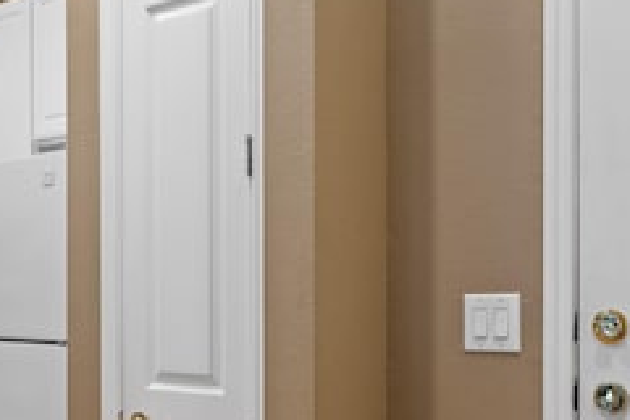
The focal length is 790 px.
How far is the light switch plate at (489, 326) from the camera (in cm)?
157.5
